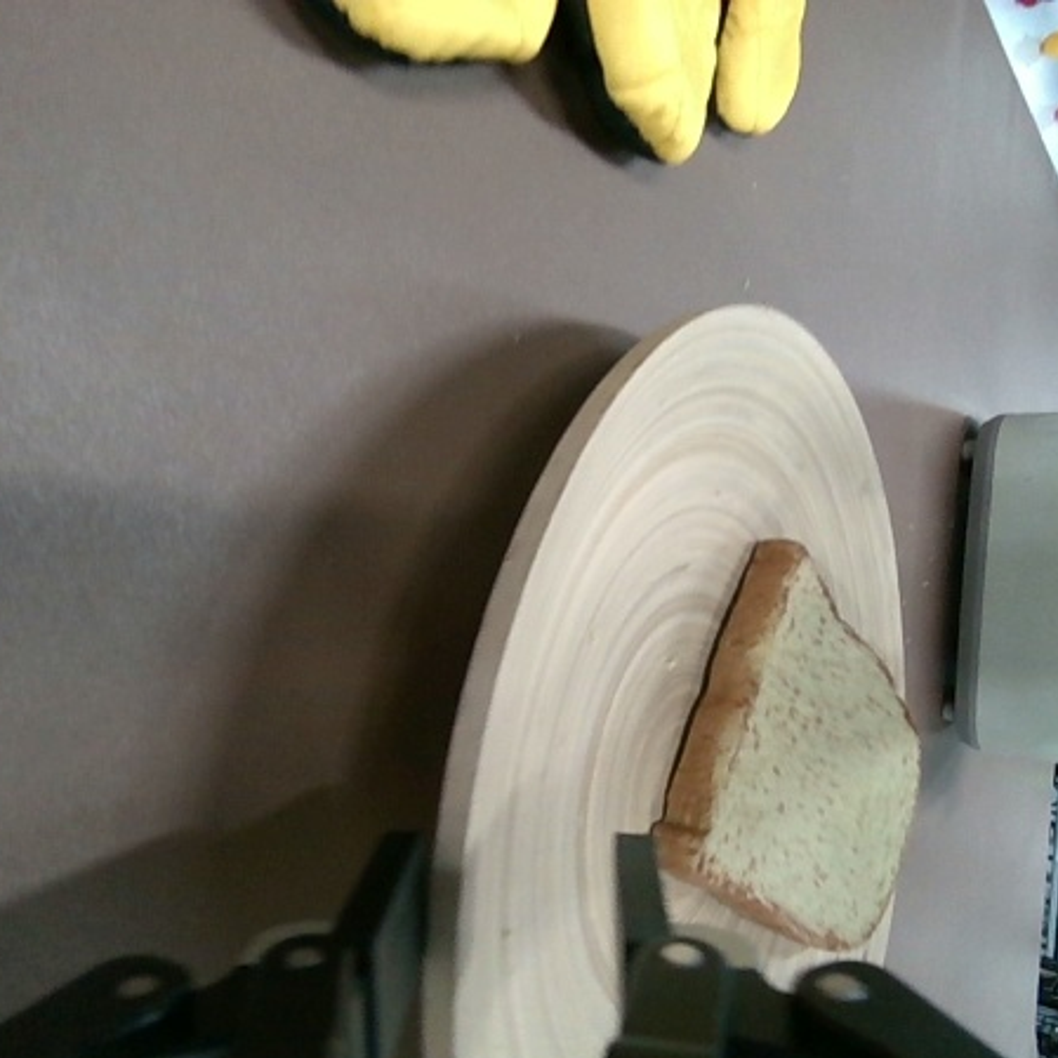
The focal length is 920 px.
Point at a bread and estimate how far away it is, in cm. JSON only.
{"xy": [804, 776], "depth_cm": 30.4}
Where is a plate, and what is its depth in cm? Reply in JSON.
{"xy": [616, 663], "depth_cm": 24.1}
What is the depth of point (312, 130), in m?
0.18
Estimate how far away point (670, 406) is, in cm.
22.8
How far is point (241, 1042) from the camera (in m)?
0.09
